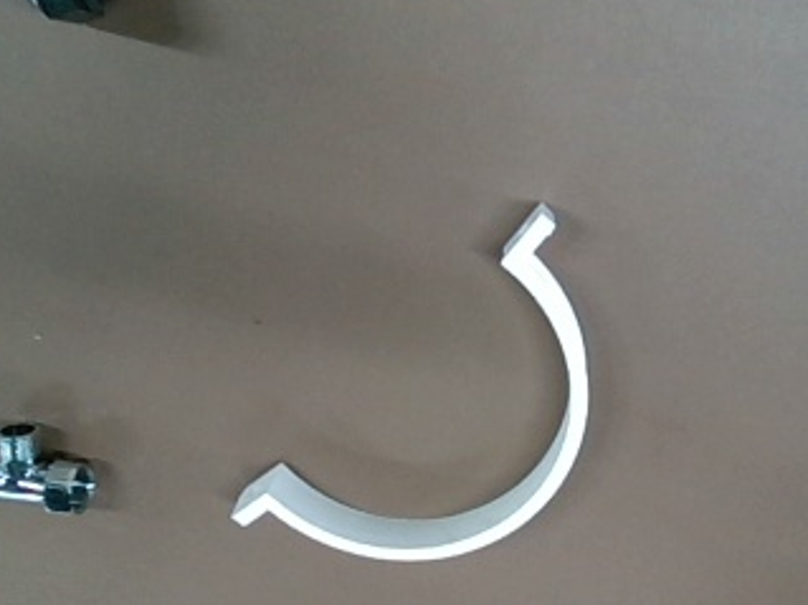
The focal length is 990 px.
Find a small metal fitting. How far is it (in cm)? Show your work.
Position in the image: (21, 472)
Endpoints: (20, 500), (37, 426)
Apparent span = sqrt((37 - 20)**2 + (500 - 426)**2) = 76 px
Real span ~ 3.6 cm
Distance = focal length * real span / apparent span = 990 * 3.6 / 76 = 46.9 cm
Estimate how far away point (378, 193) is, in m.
0.398
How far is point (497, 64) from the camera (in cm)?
37.4
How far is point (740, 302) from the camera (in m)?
0.405
